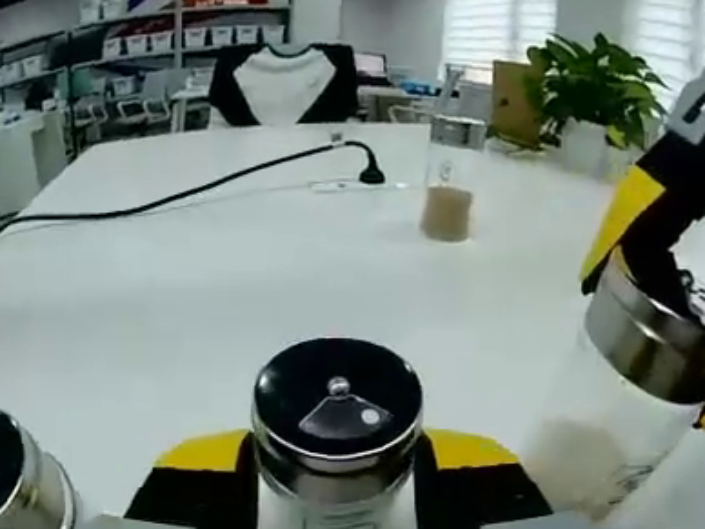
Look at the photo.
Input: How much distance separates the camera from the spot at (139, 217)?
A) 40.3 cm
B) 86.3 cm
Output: A) 40.3 cm
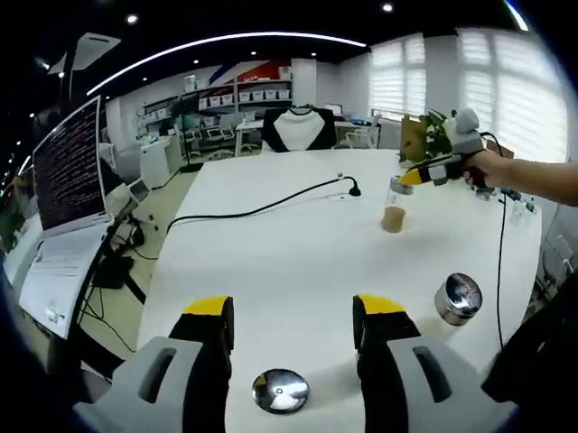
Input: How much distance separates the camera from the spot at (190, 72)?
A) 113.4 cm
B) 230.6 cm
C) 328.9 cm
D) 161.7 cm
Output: C) 328.9 cm
